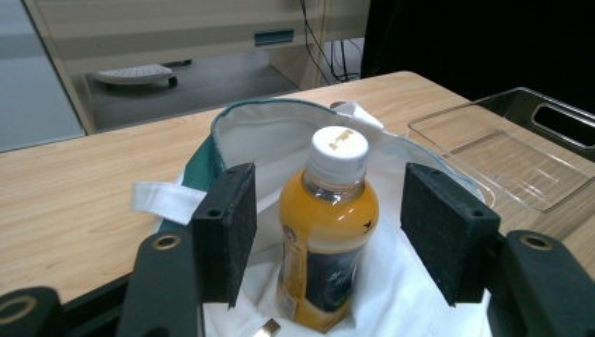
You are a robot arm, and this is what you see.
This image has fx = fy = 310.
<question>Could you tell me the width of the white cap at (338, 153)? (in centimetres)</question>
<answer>roughly 2.8 cm</answer>
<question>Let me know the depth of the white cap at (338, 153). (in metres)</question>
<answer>Its depth is about 0.147 m.</answer>
